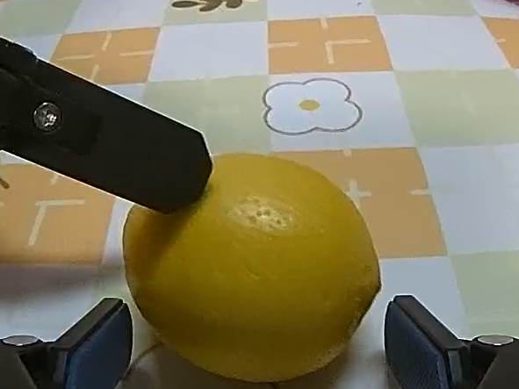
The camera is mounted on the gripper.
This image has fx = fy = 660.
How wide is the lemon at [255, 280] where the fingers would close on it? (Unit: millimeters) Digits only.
49

